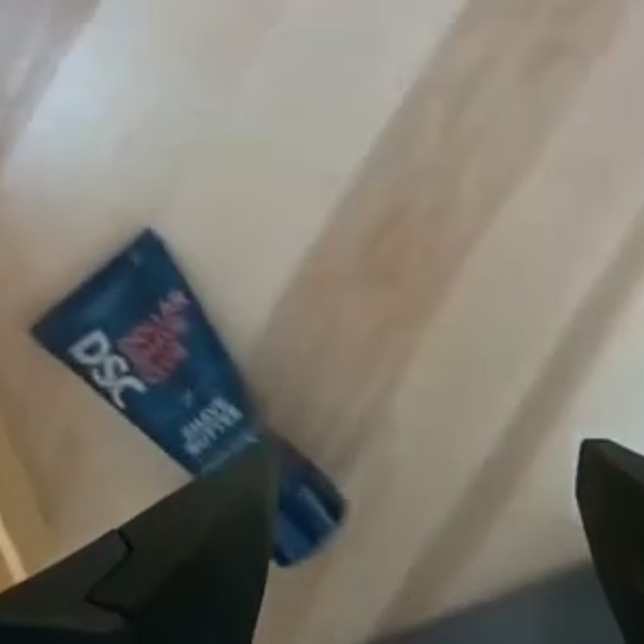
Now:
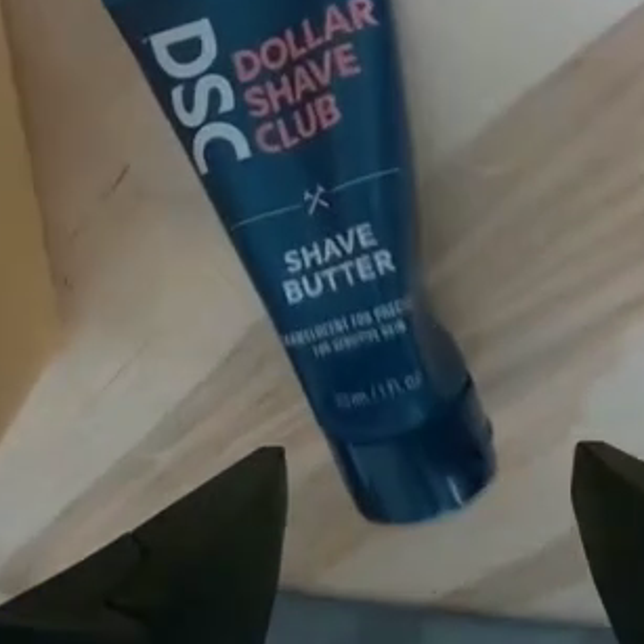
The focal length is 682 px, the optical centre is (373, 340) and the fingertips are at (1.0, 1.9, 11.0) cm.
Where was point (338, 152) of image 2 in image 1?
[192, 369]
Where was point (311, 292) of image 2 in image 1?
[203, 445]
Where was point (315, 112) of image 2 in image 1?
[172, 354]
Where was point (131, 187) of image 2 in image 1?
[74, 438]
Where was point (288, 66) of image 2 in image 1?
[150, 337]
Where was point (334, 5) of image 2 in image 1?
[162, 300]
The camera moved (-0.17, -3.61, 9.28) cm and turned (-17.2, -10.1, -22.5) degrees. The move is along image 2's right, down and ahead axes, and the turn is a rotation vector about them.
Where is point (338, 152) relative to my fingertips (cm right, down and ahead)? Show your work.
Match in image 1: (192, 369)
Lens distortion: small
Corrected for the turn = (192, 369) rotated by (17.2, 10.1, 22.5) degrees = (352, 117)
Shift in y = 117 - 152 = -35 px
Pixels from centre = 117 - 340 = -223 px
Depth = (focal length * move down - pixels from centre * move ahead) / shift = (682 * (-3.61) - (-223) * 9.28) / (-35) = (-2462.02 - (-2069.44)) / (-35) = -392.58 / (-35) = 11.2 cm
Right of the camera = (x - centre x) * depth / focal length = (338 - 373) * 11.2 / 682 = -0.6 cm
Down from the camera = (y - centre y) * depth / focal length = (152 - 340) * 11.2 / 682 = -3.1 cm
Offset = (right, down, depth) - fingertips = (-0.6, -3.1, 11.2) - (1.0, 1.9, 11.0) = (-1.6, -5.0, 0.2) cm
Between the fingers? no
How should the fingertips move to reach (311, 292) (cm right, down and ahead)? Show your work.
Match in image 1: (203, 445)
Lens distortion: small
Corrected for the turn = (203, 445) rotated by (17.2, 10.1, 22.5) degrees = (336, 195)
Shift in y = 195 - 292 = -97 px
Pixels from centre = 195 - 340 = -145 px
Depth = (focal length * move down - pixels from centre * move ahead) / shift = (682 * (-3.61) - (-145) * 9.28) / (-97) = (-2462.02 - (-1345.6)) / (-97) = -1116.42 / (-97) = 11.5 cm
Right of the camera = (x - centre x) * depth / focal length = (311 - 373) * 11.5 / 682 = -1.0 cm
Down from the camera = (y - centre y) * depth / focal length = (292 - 340) * 11.5 / 682 = -0.8 cm
Offset = (right, down, depth) - fingertips = (-1.0, -0.8, 11.5) - (1.0, 1.9, 11.0) = (-2.0, -2.7, 0.5) cm
Between the fingers? no
